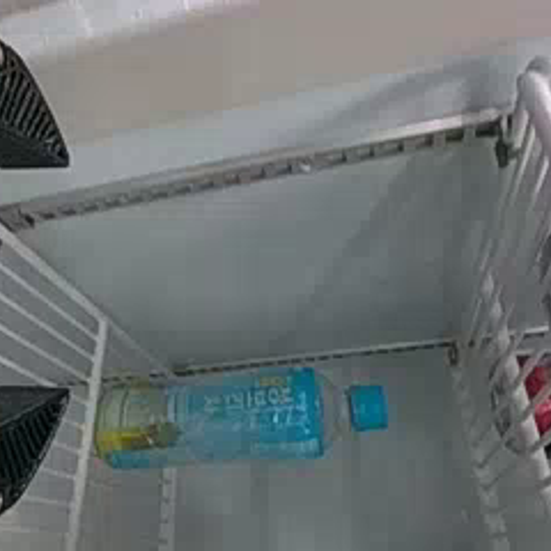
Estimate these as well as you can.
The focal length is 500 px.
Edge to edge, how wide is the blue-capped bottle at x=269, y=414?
5.6cm.
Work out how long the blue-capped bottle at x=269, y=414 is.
20.2cm.
